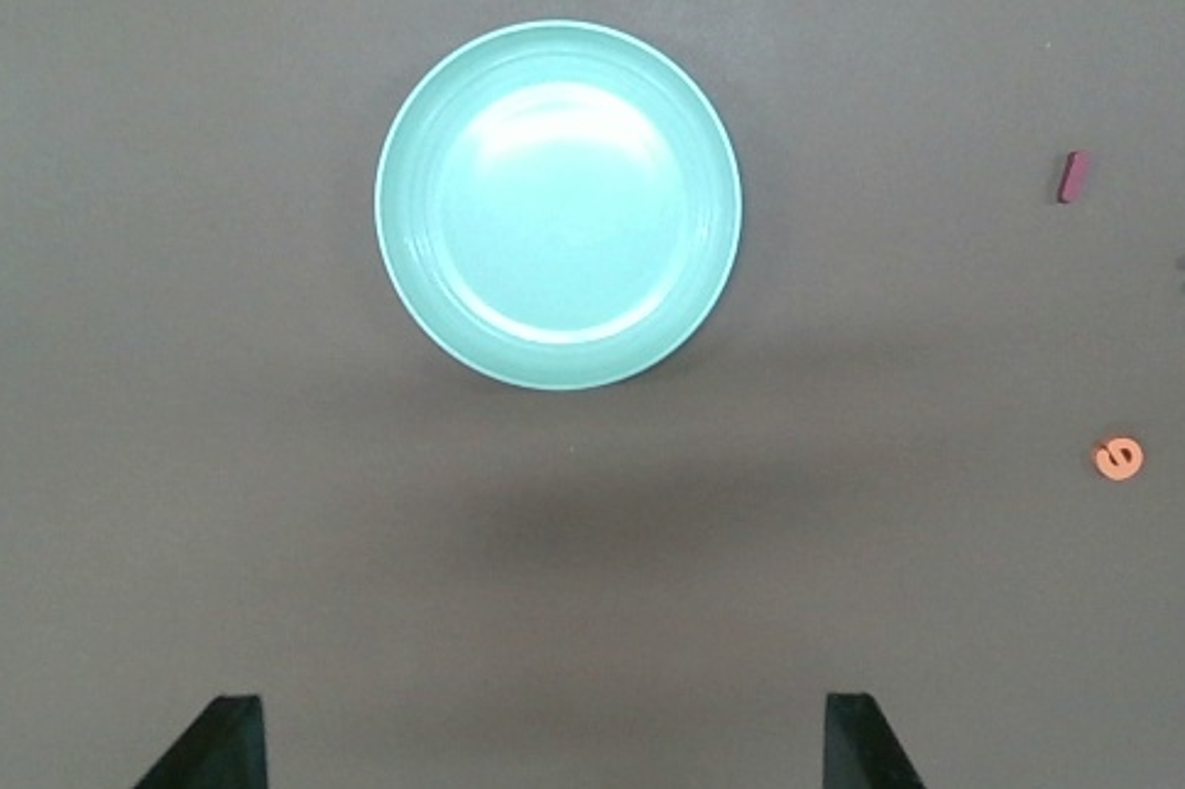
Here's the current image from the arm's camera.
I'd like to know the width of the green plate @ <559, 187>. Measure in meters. Close to 0.196m.
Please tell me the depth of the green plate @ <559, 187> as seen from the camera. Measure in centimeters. It's 52.7cm away.
